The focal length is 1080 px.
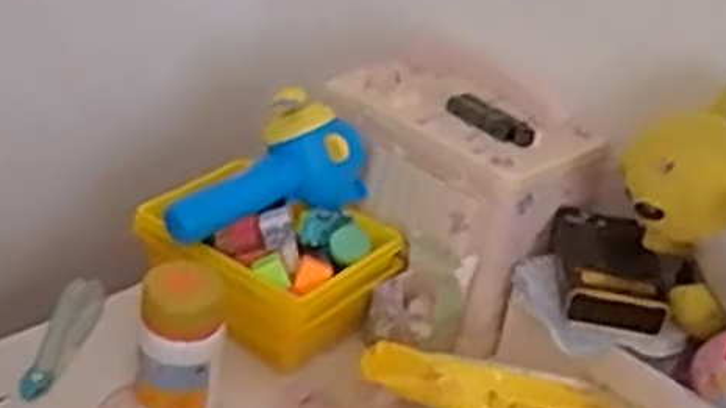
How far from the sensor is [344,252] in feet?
2.333

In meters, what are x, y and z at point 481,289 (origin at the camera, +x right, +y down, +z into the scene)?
(0.077, 0.056, 0.720)

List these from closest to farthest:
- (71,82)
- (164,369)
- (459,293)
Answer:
(164,369) < (459,293) < (71,82)

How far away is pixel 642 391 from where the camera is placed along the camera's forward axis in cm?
68.4

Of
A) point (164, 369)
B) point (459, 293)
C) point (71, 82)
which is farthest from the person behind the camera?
point (71, 82)

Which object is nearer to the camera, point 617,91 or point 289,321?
point 289,321

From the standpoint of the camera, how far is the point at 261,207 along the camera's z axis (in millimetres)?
702

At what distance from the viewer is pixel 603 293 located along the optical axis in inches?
26.39

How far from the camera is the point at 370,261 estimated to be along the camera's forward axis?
711 millimetres

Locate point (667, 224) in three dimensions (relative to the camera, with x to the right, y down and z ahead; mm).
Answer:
(179, 12, 657)

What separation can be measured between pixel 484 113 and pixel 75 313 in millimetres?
303

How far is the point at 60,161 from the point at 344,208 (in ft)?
0.987

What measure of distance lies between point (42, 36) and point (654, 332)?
496mm

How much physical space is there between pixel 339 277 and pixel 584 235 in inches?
6.51

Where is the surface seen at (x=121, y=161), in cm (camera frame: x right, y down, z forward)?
(-20.8, -3.6, 92.1)

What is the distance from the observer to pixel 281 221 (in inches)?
27.22

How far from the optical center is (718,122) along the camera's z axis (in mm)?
621

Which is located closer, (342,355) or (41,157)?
(342,355)

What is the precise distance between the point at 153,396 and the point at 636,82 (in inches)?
14.85

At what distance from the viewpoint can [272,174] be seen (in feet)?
2.290

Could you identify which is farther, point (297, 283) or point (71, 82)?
point (71, 82)

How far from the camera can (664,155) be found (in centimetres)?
63.7
